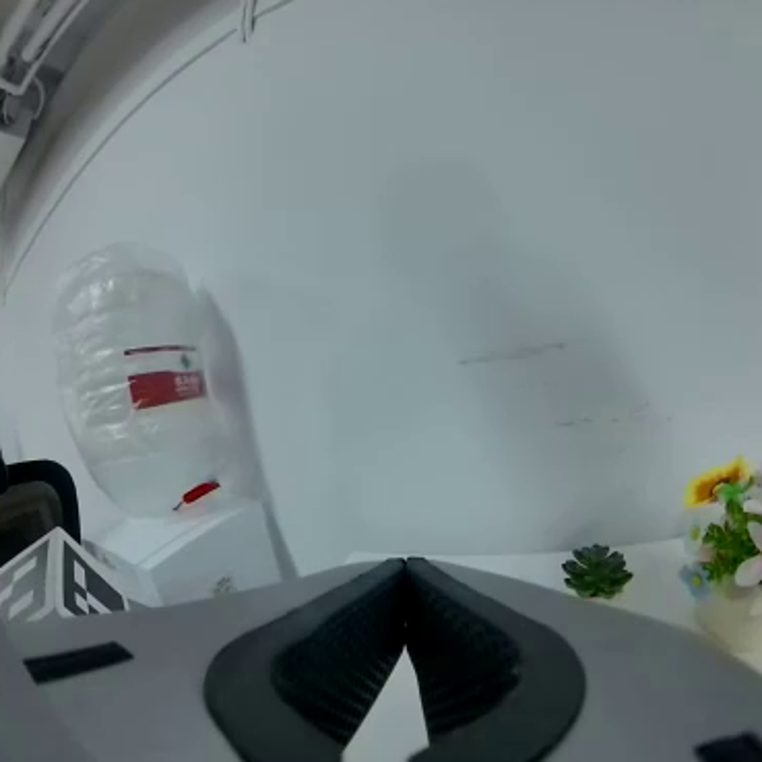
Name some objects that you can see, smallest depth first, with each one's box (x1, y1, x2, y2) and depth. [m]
green succulent plant: [562, 545, 632, 599], 0.278 m
white box: [85, 500, 281, 605], 0.437 m

